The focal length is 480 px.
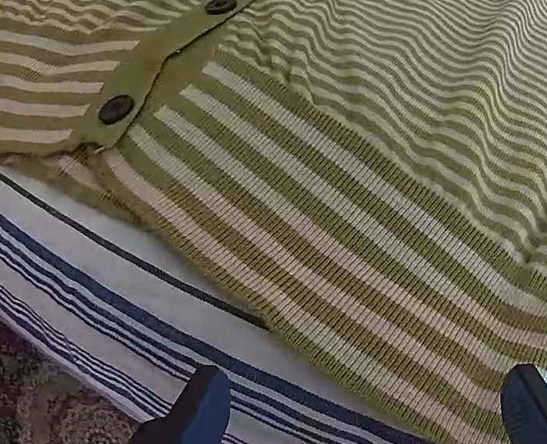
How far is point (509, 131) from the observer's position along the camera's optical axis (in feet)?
0.579

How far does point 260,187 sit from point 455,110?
0.275ft

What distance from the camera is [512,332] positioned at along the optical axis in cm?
13.7

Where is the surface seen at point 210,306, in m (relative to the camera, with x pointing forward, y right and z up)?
(0.149, -0.020, -0.026)

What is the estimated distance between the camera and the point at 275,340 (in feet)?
0.471

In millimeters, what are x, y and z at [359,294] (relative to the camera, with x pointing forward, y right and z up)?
(147, 27, -23)

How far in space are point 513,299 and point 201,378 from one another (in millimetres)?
105

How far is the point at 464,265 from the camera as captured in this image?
0.151m

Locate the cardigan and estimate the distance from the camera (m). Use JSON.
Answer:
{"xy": [356, 62], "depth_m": 0.191}

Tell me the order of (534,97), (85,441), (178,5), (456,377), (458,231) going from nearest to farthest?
(456,377) → (458,231) → (534,97) → (178,5) → (85,441)

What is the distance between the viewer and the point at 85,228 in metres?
0.165

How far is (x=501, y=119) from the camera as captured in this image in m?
0.179

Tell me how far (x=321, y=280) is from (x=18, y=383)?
624 mm

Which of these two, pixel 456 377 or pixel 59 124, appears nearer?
pixel 456 377

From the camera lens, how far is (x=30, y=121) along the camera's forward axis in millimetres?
192

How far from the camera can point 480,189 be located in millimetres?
162

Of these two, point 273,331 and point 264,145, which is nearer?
point 273,331

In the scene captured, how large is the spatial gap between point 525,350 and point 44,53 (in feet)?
0.812
